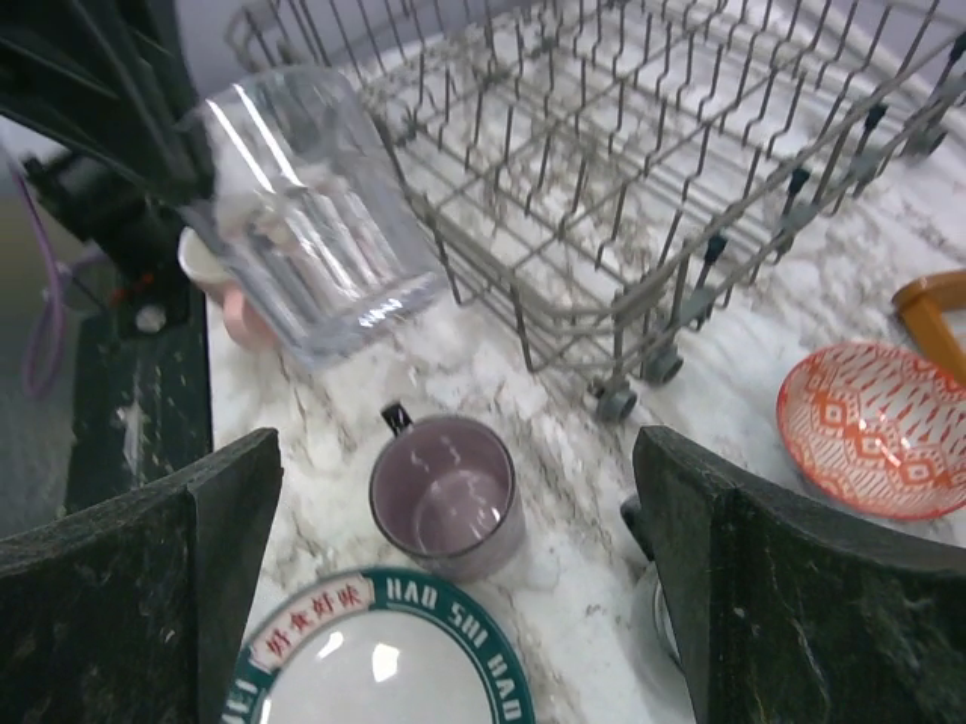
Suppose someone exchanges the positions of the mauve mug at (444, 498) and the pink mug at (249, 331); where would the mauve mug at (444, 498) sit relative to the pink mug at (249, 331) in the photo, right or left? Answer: left
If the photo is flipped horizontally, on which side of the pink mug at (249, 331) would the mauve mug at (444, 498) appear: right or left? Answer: left
